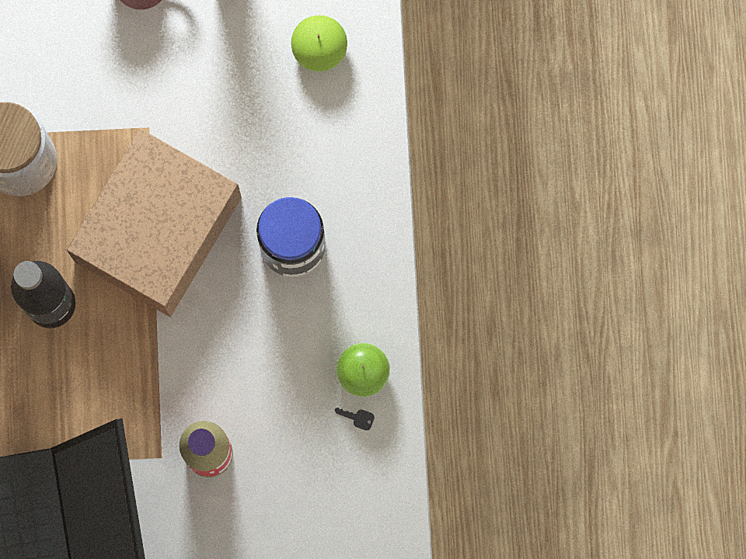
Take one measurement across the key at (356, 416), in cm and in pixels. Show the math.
Physical size ≈ 4.6 cm
Edges: (335, 409), (371, 422)
Size in pixels = √((371 - 335)² + (422 - 409)²) = 38 px
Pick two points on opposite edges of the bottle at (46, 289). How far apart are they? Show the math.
Physical size ≈ 5.9 cm
Edges: (23, 310), (61, 276)
Size in pixels = √((61 - 23)² + (310 - 276)²) = 51 px
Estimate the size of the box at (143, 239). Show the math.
Physical size ≈ 17.4 cm
Edges: (116, 286), (192, 158)
Size in pixels = √((192 - 116)² + (286 - 158)²) = 149 px
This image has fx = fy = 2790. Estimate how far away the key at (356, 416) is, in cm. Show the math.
Distance from the camera = focal length · physical size / size in pixels = 2790 · 4.6 / 38 = 337.7 cm
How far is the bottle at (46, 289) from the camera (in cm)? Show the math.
Distance from the camera = focal length · physical size / size in pixels = 2790 · 5.9 / 51 = 322.8 cm
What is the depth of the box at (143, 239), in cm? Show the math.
Distance from the camera = focal length · physical size / size in pixels = 2790 · 17.4 / 149 = 325.8 cm
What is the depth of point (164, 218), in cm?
327.4
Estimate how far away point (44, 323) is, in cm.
330.4
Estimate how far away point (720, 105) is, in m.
4.321
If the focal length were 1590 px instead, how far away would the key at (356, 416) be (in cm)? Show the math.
Distance from the camera = focal length · physical size / size in pixels = 1590 · 4.6 / 38 = 192.5 cm
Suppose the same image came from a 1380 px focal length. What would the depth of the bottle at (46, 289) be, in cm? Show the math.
Distance from the camera = focal length · physical size / size in pixels = 1380 · 5.9 / 51 = 159.6 cm
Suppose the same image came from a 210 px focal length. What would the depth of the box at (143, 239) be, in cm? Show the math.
Distance from the camera = focal length · physical size / size in pixels = 210 · 17.4 / 149 = 24.5 cm
